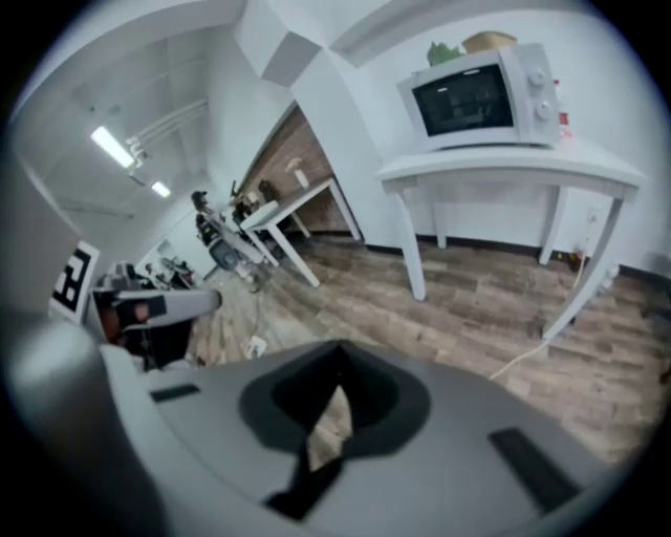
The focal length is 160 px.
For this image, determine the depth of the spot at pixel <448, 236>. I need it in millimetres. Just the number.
1044

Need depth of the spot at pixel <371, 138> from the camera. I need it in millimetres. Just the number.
733

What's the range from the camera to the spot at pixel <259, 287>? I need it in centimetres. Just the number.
203.1

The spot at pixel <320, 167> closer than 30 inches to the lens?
No.

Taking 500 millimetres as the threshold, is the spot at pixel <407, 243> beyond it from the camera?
Yes.

